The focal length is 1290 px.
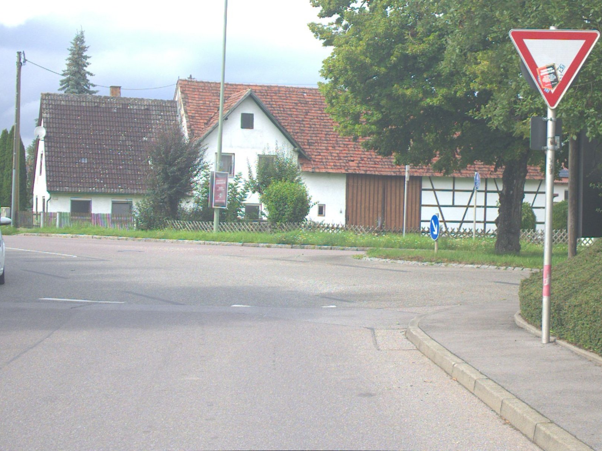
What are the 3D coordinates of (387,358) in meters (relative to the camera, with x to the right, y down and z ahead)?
(0.84, 1.28, 12.48)

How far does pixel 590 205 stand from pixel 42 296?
850 centimetres

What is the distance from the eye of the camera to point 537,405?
893 centimetres

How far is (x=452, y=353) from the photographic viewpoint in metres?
12.0

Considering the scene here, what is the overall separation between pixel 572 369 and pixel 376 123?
2177 centimetres

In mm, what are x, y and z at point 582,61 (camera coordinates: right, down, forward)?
(2644, -1536, 12113)

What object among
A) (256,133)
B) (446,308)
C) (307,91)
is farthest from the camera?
(307,91)

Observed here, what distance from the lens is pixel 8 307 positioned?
17.8 metres

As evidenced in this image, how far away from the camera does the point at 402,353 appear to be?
1298 cm

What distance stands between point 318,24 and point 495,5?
54.9 ft

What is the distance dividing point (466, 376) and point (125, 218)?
4505 cm

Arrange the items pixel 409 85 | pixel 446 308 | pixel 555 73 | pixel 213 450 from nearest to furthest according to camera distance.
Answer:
pixel 213 450
pixel 555 73
pixel 446 308
pixel 409 85

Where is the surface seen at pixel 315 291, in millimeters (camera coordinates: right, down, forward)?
(241, 1055, 20608)

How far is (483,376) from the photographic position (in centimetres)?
1043

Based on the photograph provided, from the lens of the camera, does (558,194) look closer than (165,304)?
No

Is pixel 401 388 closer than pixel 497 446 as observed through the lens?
No

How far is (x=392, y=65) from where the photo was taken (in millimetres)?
29214

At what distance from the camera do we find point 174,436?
8.28 metres

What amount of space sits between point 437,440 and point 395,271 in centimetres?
1753

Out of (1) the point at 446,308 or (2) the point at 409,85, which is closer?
(1) the point at 446,308

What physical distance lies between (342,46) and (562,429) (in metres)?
23.9

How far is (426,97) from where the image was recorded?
29.0 m

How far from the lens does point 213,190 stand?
54.8m
